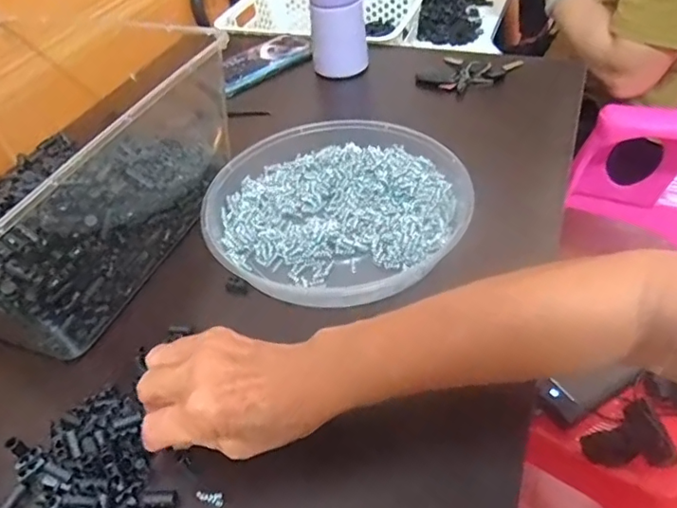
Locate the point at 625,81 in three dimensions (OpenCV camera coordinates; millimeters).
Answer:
(439, -263, 817)

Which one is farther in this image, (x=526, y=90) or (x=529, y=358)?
(x=526, y=90)

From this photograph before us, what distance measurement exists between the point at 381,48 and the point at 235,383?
0.587 metres

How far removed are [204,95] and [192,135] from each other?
2.79 inches

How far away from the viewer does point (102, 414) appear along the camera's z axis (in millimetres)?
368

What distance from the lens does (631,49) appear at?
2.540 feet

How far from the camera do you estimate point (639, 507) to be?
1.951ft

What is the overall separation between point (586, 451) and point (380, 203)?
14.58 inches

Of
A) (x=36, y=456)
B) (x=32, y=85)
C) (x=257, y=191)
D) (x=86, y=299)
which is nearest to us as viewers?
(x=36, y=456)

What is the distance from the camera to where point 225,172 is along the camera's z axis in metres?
0.521

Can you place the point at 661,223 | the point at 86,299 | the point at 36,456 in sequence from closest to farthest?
the point at 36,456
the point at 86,299
the point at 661,223

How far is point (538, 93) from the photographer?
0.681 meters

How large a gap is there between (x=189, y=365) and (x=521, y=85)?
0.565 m

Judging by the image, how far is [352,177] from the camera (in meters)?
0.530

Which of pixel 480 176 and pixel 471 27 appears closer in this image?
pixel 480 176

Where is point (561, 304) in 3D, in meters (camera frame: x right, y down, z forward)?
(0.126, 0.029, 0.301)

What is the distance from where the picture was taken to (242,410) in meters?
0.290

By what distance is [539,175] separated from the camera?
0.659m

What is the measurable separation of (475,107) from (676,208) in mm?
531

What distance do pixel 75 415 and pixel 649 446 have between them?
0.569 meters

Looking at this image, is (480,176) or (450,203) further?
(480,176)

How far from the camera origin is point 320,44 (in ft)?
2.283

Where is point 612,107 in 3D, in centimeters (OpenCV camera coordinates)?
(42.4, -22.7, 82.7)
